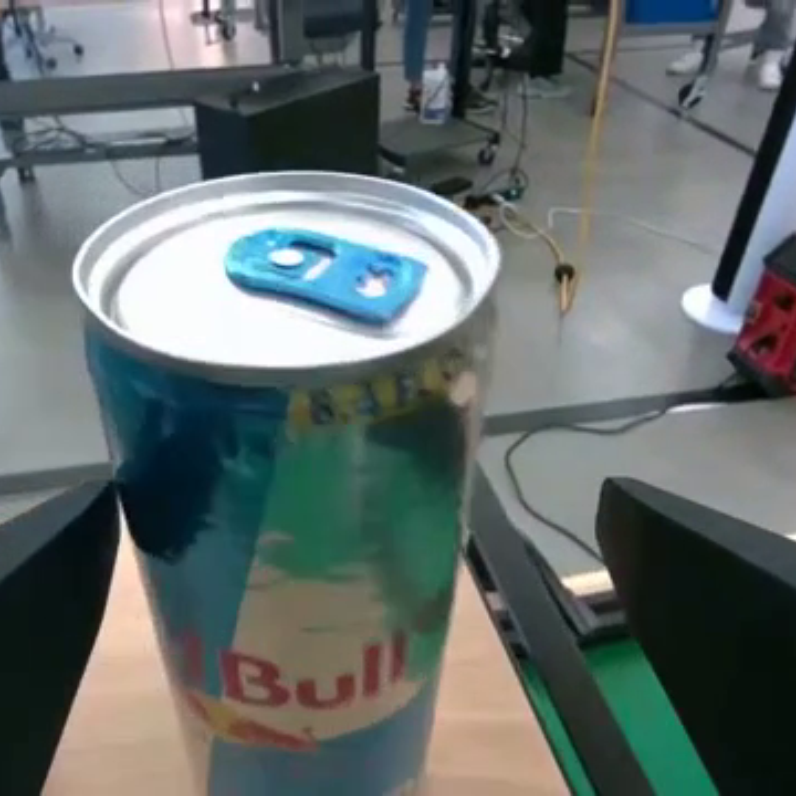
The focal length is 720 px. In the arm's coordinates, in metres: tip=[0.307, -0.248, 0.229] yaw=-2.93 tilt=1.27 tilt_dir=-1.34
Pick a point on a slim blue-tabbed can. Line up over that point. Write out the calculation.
Slim blue-tabbed can: pixel (284, 288)
Where the gripper would land: (373, 517)
Offset right in the picture ≈ -0.010 m
Offset up in the picture ≈ 0.008 m
Picture right, in the arm's axes = (cos(yaw), sin(yaw)) = (cos(-2.93), sin(-2.93)) = (-0.978, -0.210)
Picture up, in the arm's axes = (-sin(yaw), cos(yaw)) = (0.210, -0.978)
Move = offset right * picture right + offset up * picture up = -0.010 * (-0.978, -0.210) + 0.008 * (0.210, -0.978) = (0.011, -0.006) m
New position = tip + move = (0.307, -0.248) + (0.011, -0.006) = (0.318, -0.254) m
Distance to move = sqrt(0.011^2 + (-0.006)^2) = 0.013 m
Lined up already (within 0.02 m)? 0.013 < 0.02, so yes
